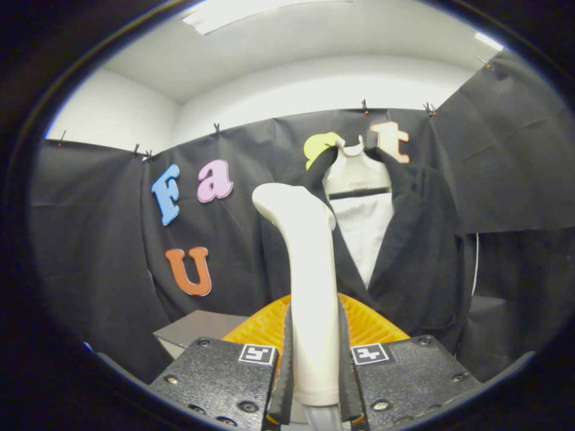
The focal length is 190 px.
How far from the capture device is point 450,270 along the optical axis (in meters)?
0.254

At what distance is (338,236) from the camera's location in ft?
0.997

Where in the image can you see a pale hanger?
(355,174)

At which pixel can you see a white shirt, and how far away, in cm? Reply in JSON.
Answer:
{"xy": [365, 234], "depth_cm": 31.1}

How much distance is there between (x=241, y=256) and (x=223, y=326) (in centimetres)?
36.2

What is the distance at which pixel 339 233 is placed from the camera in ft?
1.004

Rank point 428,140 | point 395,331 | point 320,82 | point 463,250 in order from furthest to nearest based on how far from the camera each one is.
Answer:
point 320,82 → point 428,140 → point 463,250 → point 395,331

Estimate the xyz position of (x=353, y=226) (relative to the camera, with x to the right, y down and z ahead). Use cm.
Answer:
(11.2, 2.2, 31.9)

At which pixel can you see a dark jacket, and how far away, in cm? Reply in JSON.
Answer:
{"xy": [417, 251], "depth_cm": 27.8}

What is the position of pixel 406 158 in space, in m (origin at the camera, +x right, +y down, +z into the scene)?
(0.563, -0.324, 0.768)

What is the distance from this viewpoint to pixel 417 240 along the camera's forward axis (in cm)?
28.0

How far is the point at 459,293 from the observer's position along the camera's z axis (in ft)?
0.774

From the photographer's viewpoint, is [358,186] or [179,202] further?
[179,202]

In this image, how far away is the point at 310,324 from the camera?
0.091 metres

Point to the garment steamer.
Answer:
(307,281)

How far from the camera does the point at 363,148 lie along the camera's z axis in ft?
1.171

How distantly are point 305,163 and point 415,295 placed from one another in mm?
719

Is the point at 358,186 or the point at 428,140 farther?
the point at 428,140

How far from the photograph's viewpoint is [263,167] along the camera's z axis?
854 millimetres

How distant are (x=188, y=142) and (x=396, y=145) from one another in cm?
110.7
